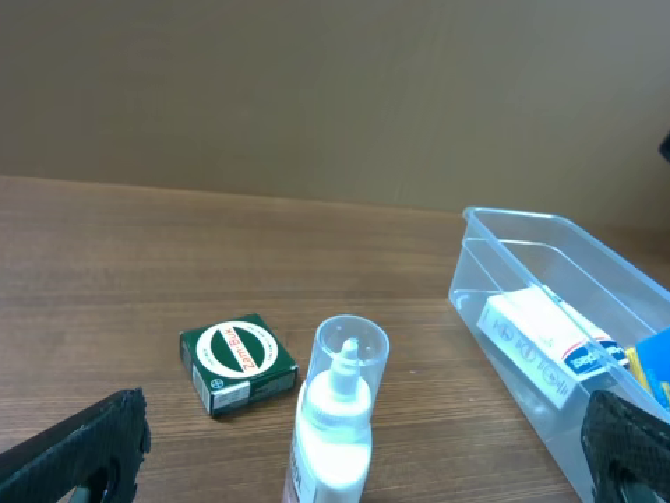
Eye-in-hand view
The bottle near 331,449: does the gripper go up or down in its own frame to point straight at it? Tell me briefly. The gripper should go down.
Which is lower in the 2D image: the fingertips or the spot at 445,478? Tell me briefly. The spot at 445,478 is lower in the 2D image.
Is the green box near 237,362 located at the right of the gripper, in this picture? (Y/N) N.
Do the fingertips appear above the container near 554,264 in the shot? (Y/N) N.
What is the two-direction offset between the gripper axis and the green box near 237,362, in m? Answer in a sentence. It's 0.089 meters left and 0.133 meters down in the gripper's frame.
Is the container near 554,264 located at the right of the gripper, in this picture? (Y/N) Y.
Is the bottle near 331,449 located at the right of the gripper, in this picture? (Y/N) N.
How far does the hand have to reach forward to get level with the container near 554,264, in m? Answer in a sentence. Along the tool axis, the container near 554,264 sits beyond the tool tip by 0.368 meters.
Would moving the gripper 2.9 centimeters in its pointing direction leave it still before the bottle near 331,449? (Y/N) Y.
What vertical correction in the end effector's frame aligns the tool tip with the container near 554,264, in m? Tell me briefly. The gripper should go 0.157 meters down.
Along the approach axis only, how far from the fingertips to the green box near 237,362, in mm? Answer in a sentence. For the fingertips to be even with the green box near 237,362, the arm must advance 176 millimeters.
